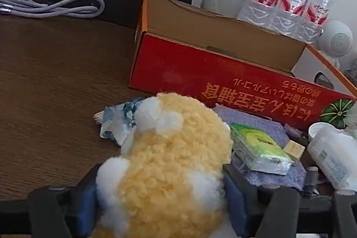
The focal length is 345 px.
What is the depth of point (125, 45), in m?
0.52
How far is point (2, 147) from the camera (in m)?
0.25
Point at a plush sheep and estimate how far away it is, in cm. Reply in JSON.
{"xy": [166, 175], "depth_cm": 12.8}
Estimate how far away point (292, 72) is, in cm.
64.4
